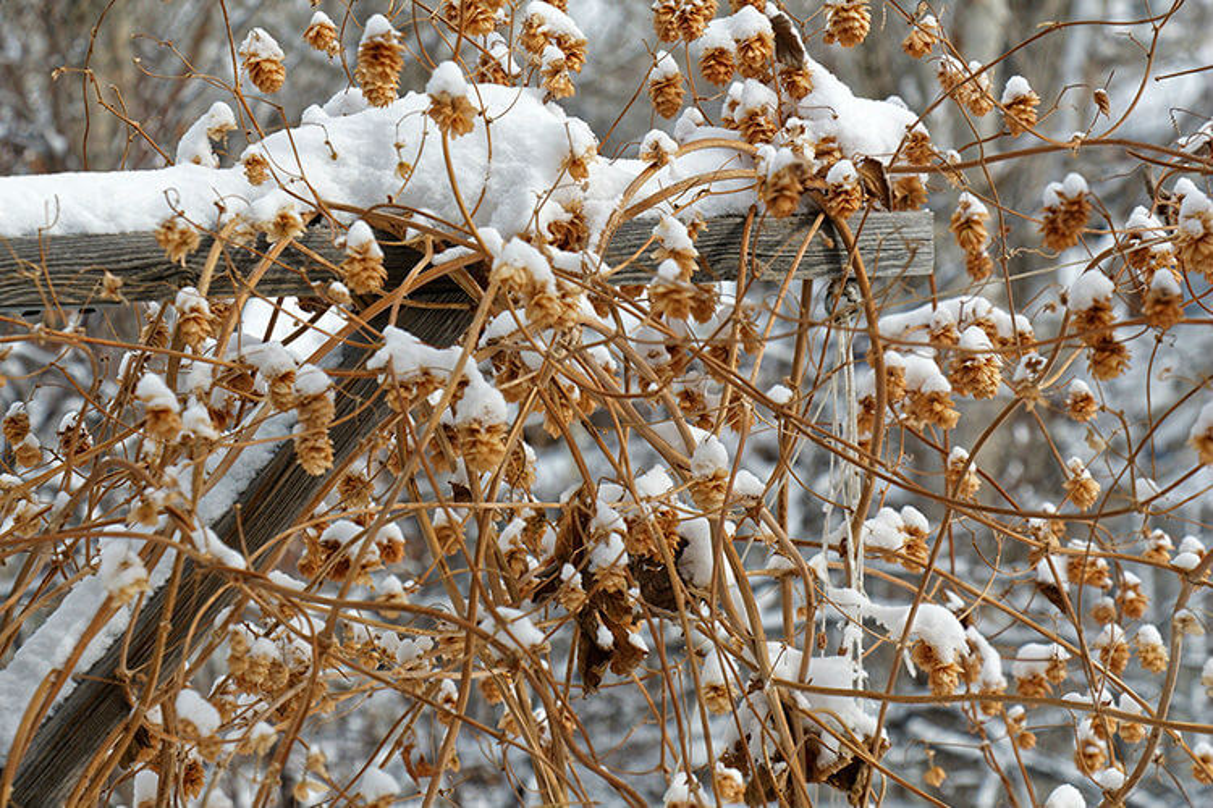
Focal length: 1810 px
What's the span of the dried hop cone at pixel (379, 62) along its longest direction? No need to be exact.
2 inches.

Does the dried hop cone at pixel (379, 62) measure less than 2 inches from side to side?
Yep.

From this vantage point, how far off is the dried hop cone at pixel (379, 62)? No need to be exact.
38 inches.

